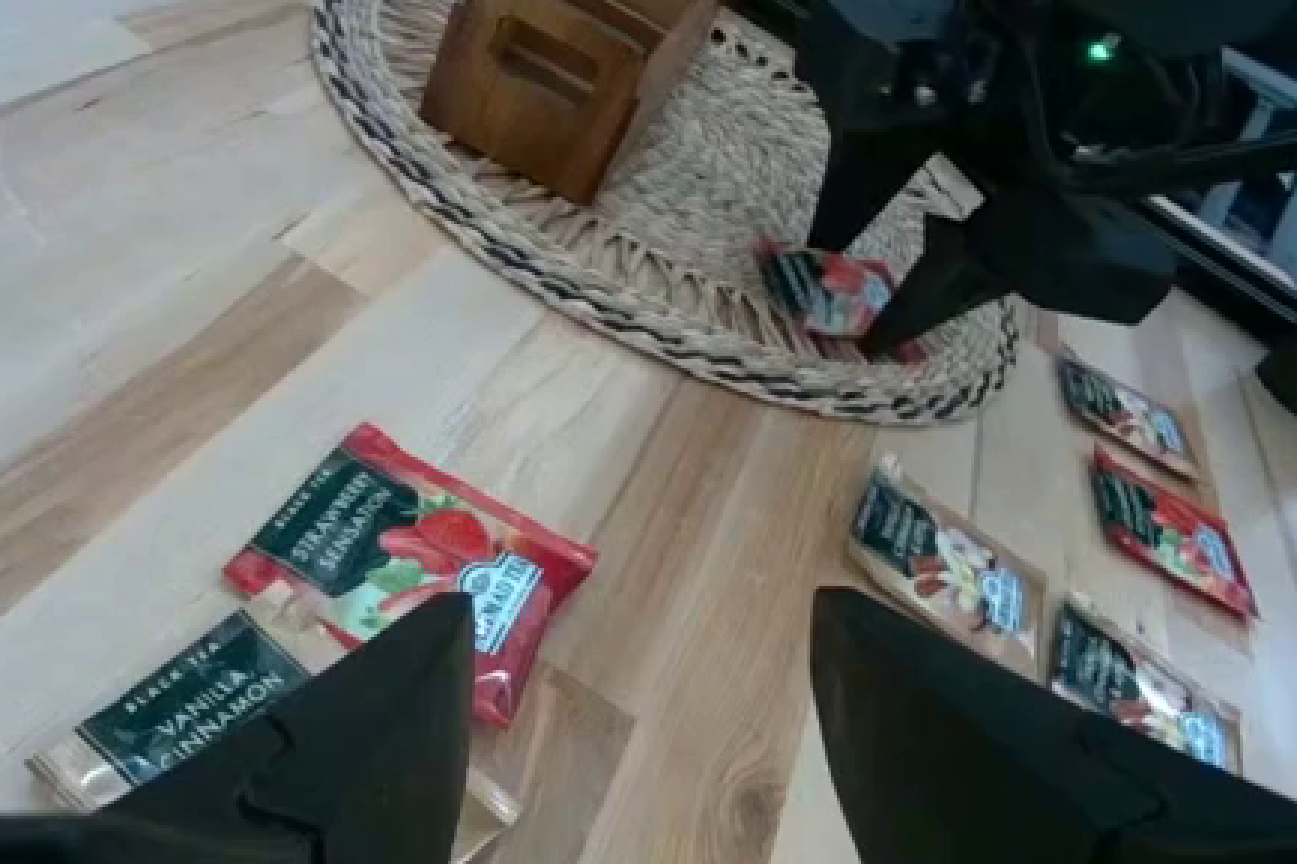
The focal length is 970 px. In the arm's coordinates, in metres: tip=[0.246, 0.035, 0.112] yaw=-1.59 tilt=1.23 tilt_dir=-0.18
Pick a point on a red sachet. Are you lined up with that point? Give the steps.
Red sachet: pixel (413, 557)
Spot straight below the gripper: below the picture
Gap right in the picture ≈ -0.005 m
Gap up in the picture ≈ 0.103 m
Picture right, in the arm's axes = (cos(yaw), sin(yaw)) = (cos(-1.59), sin(-1.59)) = (-0.019, -1.000)
Picture up, in the arm's axes = (-sin(yaw), cos(yaw)) = (1.000, -0.019)
Move = gap right × picture right + gap up × picture up = -0.005 × (-0.019, -1.000) + 0.103 × (1.000, -0.019) = (0.103, 0.003) m
Target = tip + move = (0.246, 0.035) + (0.103, 0.003) = (0.349, 0.038) m
Distance to move = √(0.103² + 0.003²) = 0.103 m
Lined up (within 0.02 m)? 0.103 ≥ 0.02, so no
